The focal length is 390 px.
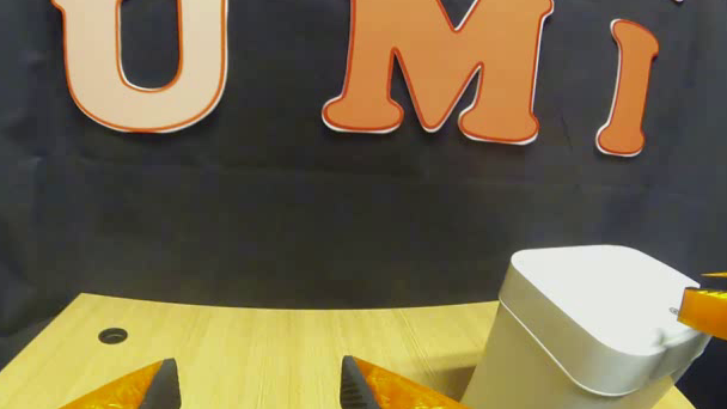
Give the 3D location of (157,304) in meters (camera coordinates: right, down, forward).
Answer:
(-0.365, 0.213, 0.600)

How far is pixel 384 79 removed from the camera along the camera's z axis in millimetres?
502

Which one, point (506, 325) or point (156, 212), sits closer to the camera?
point (506, 325)

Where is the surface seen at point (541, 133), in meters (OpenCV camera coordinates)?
(0.304, -0.128, 0.584)

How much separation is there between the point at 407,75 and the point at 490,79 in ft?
0.440

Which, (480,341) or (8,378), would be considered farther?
(480,341)

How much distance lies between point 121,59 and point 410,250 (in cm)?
56.1

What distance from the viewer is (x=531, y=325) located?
0.995 ft

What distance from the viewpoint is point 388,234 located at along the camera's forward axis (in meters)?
0.615

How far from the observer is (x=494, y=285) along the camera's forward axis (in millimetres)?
705

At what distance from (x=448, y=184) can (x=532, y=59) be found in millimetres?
267

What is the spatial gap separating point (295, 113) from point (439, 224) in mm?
304

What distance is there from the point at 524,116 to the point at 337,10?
0.334 meters

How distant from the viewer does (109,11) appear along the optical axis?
1.267 feet

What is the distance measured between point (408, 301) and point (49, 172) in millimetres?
680

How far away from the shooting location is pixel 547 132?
0.585 m

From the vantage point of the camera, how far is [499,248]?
66.7 cm

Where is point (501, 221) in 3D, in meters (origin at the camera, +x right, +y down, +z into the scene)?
(0.246, 0.034, 0.644)

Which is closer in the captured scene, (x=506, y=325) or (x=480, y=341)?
(x=506, y=325)

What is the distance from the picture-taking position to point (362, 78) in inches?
19.54

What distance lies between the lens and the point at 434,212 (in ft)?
2.008
